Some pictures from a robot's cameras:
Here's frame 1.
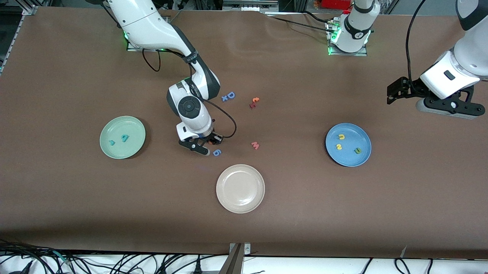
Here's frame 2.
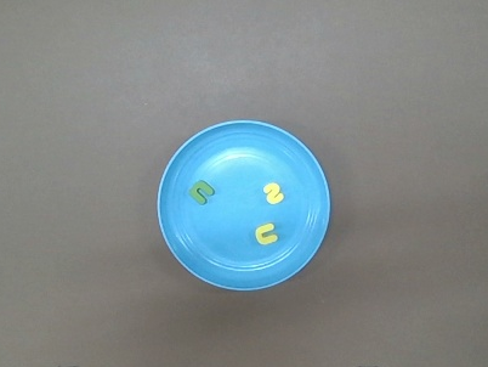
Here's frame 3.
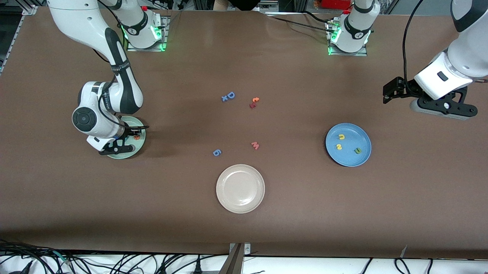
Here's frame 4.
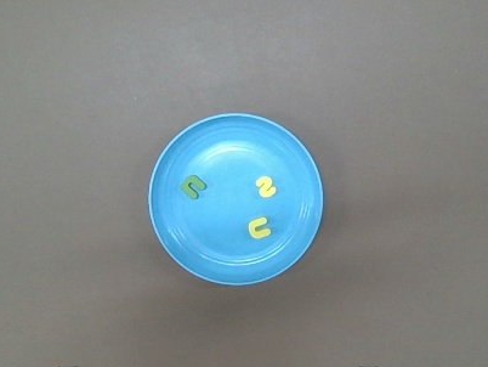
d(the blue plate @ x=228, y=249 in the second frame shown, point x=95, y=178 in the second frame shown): 179 millimeters
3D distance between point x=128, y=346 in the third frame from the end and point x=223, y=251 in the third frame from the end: 170 millimeters
